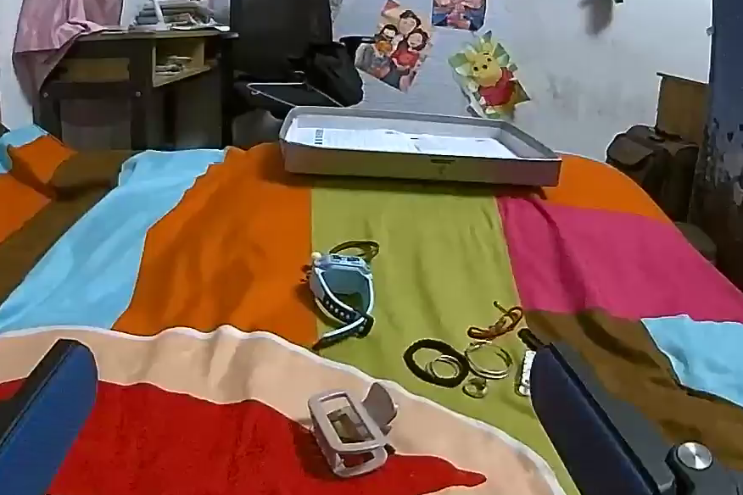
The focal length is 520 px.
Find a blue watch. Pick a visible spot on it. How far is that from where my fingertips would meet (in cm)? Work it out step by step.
Where the fingertips would meet: at (313, 331), depth ~ 13.1 cm
Blue watch: at (344, 285), depth ~ 48.8 cm
Ahead = object depth - fingertip depth = 48.8 - 13.1 = 35.7 cm
Right of the fingertips ~ 2.9 cm
Down from the fingertips ~ 5.0 cm
Straight-line distance = sqrt(ahead**2 + right**2 + down**2) = sqrt(35.7**2 + 2.9**2 + 5.0**2) = 36.2 cm
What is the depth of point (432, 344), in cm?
45.4
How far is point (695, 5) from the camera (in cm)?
215.6
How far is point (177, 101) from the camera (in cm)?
252.3
